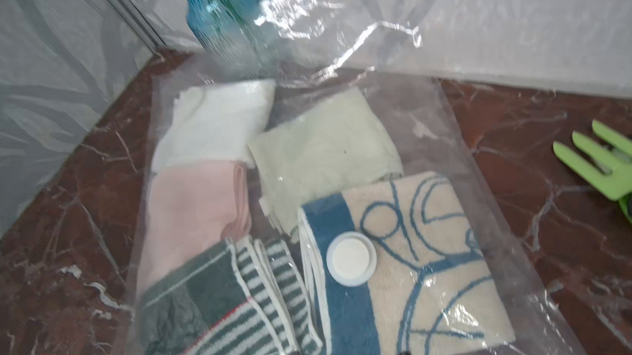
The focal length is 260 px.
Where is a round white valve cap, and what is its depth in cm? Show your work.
Location: (351, 260)
Opposite edges: (326, 259), (377, 259)
Span in pixels = 377 − 326 = 51 px
True span ≈ 5.7 cm
Depth = focal length × true span ÷ span in pixels = 260 × 5.7 ÷ 51 = 29.1 cm
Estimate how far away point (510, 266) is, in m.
0.290
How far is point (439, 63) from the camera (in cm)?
42.9
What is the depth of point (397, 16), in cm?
40.2
